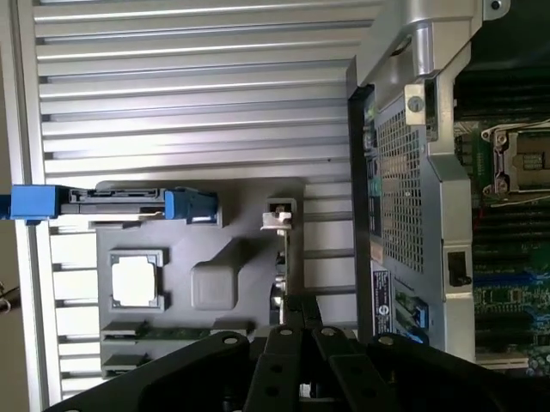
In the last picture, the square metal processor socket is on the left.
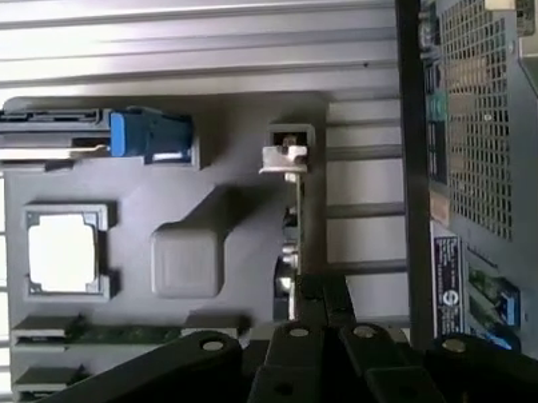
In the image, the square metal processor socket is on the left.
